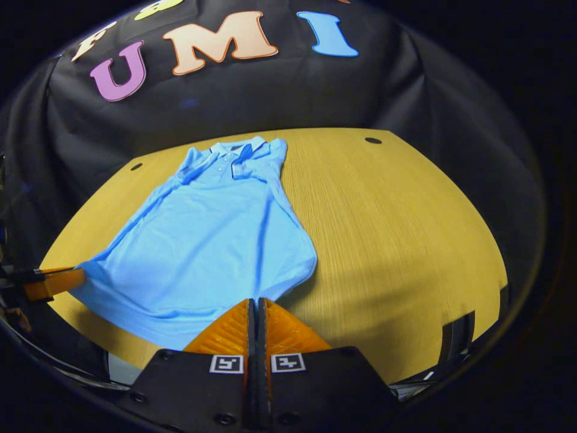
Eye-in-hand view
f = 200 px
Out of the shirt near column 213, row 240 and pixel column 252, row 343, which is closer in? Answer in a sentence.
Pixel column 252, row 343 is nearer.
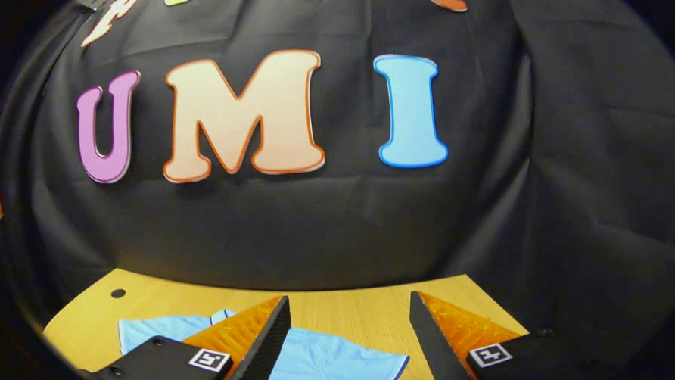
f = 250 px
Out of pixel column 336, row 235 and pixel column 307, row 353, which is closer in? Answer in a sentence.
Pixel column 307, row 353 is nearer.
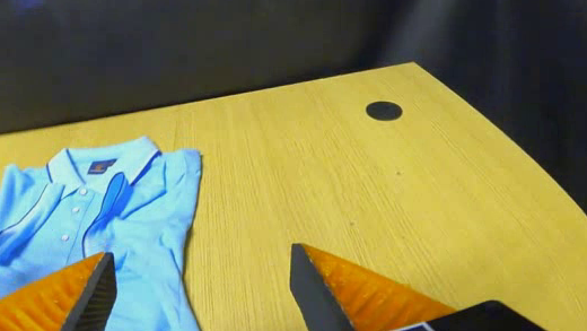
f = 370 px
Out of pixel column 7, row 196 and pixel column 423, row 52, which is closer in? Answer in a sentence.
Pixel column 7, row 196 is nearer.
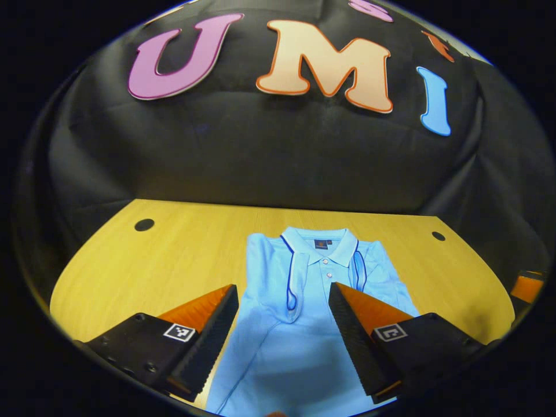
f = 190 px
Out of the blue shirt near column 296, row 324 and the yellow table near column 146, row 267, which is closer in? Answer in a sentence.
The blue shirt is nearer.
